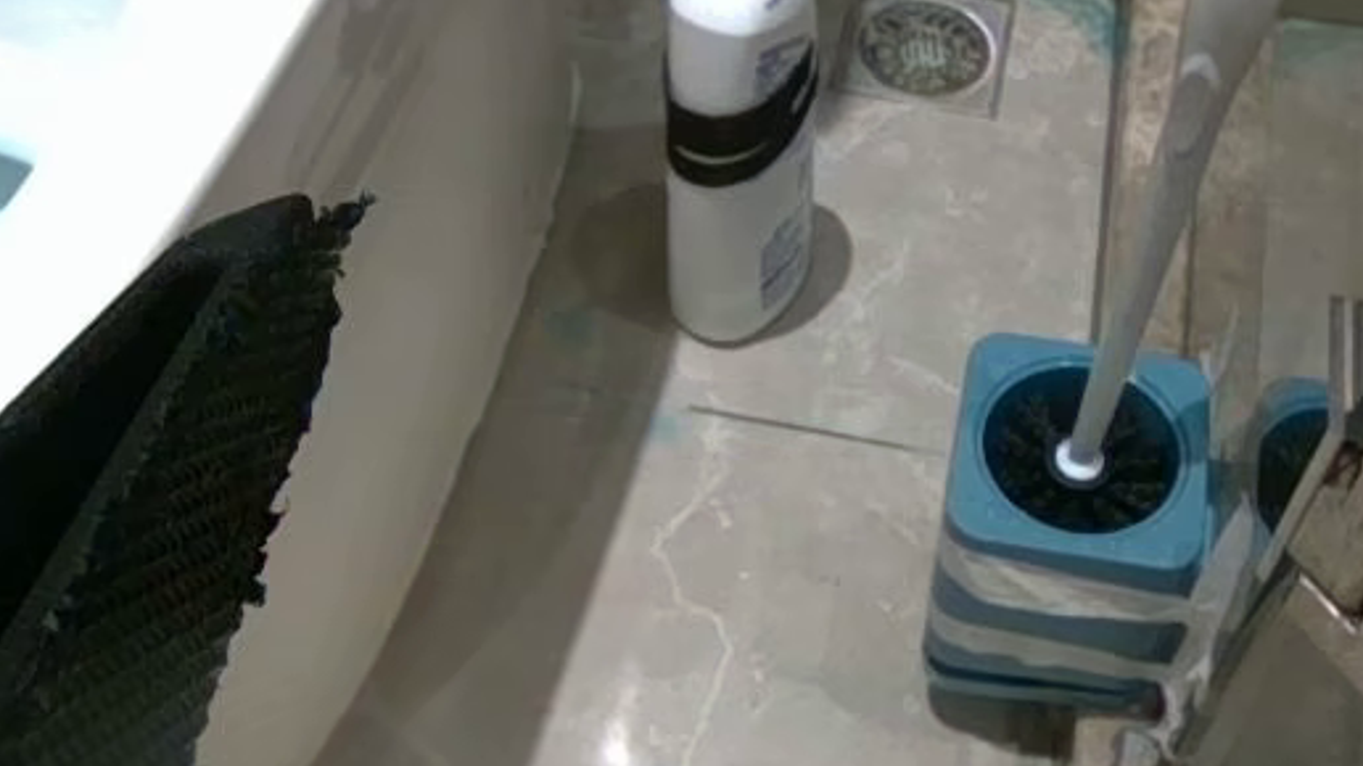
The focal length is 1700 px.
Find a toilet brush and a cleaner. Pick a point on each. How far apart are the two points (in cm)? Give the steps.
Toilet brush: at (1084, 495), depth ≈ 66.2 cm
Cleaner: at (743, 6), depth ≈ 72.1 cm
Difference across the image ≈ 24.3 cm
Depth difference = 72.1 − 66.2 = 5.9 cm
Distance = √(difference across the image² + depth difference²) = √(24.3² + 5.9²) = 25.0 cm
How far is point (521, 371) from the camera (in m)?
0.885
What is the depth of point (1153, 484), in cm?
66.8
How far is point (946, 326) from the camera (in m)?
0.914
